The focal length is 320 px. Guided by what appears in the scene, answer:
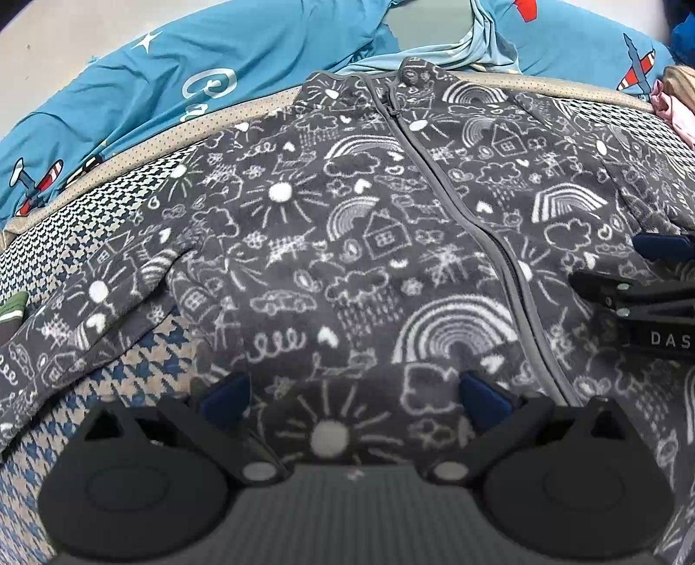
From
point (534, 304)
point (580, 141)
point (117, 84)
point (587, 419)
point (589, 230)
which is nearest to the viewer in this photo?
point (587, 419)

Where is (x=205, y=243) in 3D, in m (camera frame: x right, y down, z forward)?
(-0.100, -0.037, 0.197)

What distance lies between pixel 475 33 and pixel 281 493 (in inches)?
19.43

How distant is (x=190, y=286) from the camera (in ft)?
0.573

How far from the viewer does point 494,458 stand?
0.062 m

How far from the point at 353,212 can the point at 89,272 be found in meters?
0.226

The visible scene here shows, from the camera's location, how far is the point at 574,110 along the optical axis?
0.994 feet

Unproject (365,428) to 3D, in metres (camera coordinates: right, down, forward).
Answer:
(0.004, 0.048, 0.116)

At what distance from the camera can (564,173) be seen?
0.716 feet

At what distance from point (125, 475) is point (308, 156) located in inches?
10.01

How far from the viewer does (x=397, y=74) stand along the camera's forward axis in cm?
30.5

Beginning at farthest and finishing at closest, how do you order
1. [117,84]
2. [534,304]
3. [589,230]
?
[117,84]
[589,230]
[534,304]

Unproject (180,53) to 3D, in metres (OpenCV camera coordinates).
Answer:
(-0.225, -0.316, 0.279)

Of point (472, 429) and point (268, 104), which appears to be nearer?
point (472, 429)

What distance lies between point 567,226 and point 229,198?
0.811 feet

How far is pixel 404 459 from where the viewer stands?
0.107 meters

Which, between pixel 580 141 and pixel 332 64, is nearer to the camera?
pixel 580 141

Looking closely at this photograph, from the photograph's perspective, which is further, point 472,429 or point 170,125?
point 170,125

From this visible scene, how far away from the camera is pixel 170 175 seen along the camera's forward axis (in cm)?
24.5

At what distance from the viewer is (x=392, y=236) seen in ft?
0.641

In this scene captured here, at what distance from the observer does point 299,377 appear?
5.60 inches

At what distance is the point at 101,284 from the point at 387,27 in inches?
16.71

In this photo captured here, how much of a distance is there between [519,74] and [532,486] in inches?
19.67
